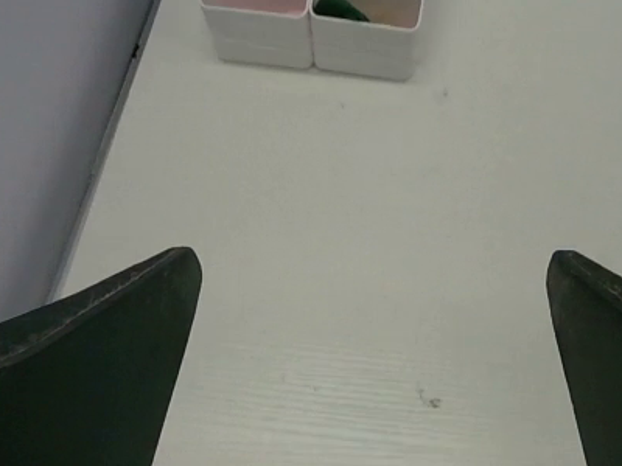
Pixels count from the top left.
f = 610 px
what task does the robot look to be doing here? probably sorting or placing items into containers
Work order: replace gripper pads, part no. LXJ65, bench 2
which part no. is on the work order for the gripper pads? LXJ65
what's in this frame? A mostly bare white surface with two small white open containers side by side at the top edge, one with a dark green item in it, and dark gripper fingers at the lower left and right.
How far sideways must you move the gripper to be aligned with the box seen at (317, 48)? left: 6.7 centimetres
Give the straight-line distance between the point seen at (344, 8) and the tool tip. about 42.5 centimetres
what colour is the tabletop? white or off-white
